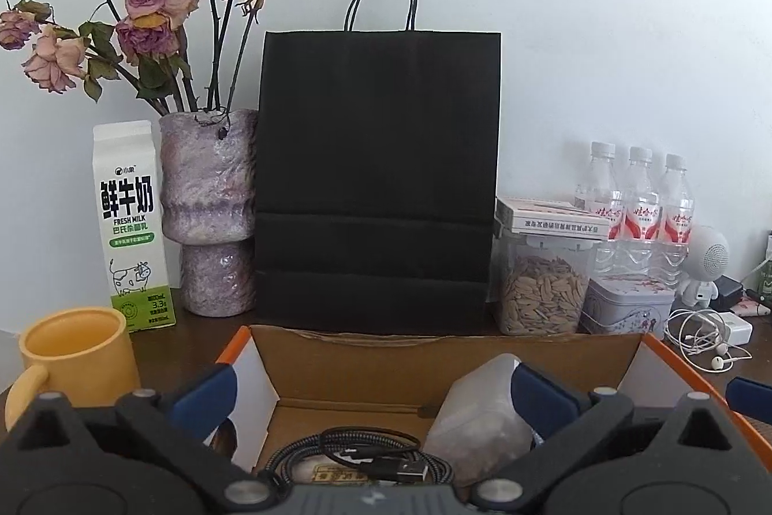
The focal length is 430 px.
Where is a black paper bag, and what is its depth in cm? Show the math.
Pixel: (377, 181)
Endpoints: (256, 176), (496, 184)
Size in the image = sqrt((496 - 256)^2 + (184 - 176)^2) = 240 px
Real size ≈ 25.0 cm
Distance = focal length * real size / size in the image = 430 * 25.0 / 240 = 44.8 cm
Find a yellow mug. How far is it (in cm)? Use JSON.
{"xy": [74, 360], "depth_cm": 23.7}
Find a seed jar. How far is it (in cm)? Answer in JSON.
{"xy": [542, 296], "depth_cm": 44.7}
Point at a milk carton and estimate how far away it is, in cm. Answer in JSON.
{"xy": [132, 227], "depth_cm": 40.8}
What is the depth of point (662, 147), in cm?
50.2
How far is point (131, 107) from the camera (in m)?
0.531
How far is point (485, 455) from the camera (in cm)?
22.9
